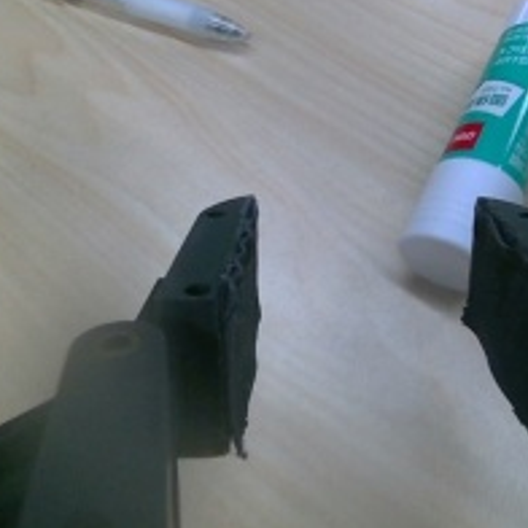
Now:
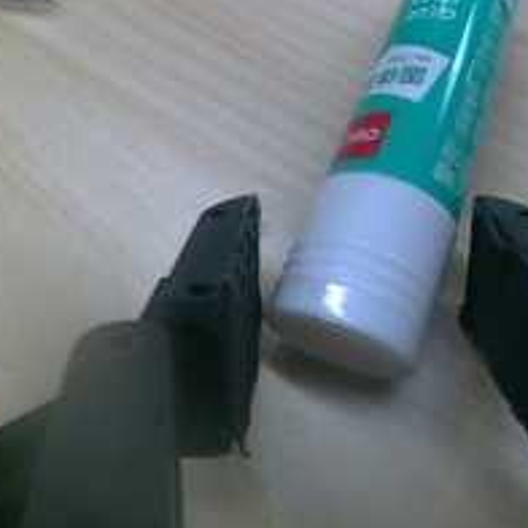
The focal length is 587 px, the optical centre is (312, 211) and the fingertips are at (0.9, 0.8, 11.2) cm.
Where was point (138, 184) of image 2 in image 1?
[308, 167]
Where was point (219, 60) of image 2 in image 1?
[362, 87]
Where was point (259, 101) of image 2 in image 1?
[390, 115]
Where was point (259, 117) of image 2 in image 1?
[390, 126]
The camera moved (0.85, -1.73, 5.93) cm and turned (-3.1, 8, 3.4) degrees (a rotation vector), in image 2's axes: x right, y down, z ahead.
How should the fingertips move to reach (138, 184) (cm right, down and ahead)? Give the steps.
Match in image 1: (308, 167)
Lens distortion: small
With the camera's turn undone = (308, 167) rotated by (3.1, -8, -3.4) degrees = (222, 137)
Shift in x = 222 - 138 = 84 px
Pixels from centre = 222 - 312 = -90 px
Depth = (focal length * move right - pixels from centre * move ahead) / shift = (587 * 0.85 - (-90) * 5.93) / 84 = (498.95 - (-533.7)) / 84 = 1032.65 / 84 = 12.3 cm
Right of the camera = (x - centre x) * depth / focal length = (138 - 312) * 12.3 / 587 = -3.6 cm
Down from the camera = (y - centre y) * depth / focal length = (184 - 211) * 12.3 / 587 = -0.6 cm
From the fingertips = (right, down, depth) - fingertips = (-3.6, -0.6, 12.3) - (0.9, 0.8, 11.2) = (-4.5, -1.4, 1.1) cm
Between the fingers? maybe
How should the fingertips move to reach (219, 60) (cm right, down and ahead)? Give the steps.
Match in image 1: (362, 87)
Lens distortion: small
With the camera's turn undone = (362, 87) rotated by (3.1, -8, -3.4) degrees = (272, 53)
Shift in x = 272 - 219 = 53 px
Pixels from centre = 272 - 312 = -40 px
Depth = (focal length * move right - pixels from centre * move ahead) / shift = (587 * 0.85 - (-40) * 5.93) / 53 = (498.95 - (-237.2)) / 53 = 736.15 / 53 = 13.9 cm
Right of the camera = (x - centre x) * depth / focal length = (219 - 312) * 13.9 / 587 = -2.2 cm
Down from the camera = (y - centre y) * depth / focal length = (60 - 211) * 13.9 / 587 = -3.6 cm
From the fingertips = (right, down, depth) - fingertips = (-2.2, -3.6, 13.9) - (0.9, 0.8, 11.2) = (-3.1, -4.4, 2.7) cm
Between the fingers? no
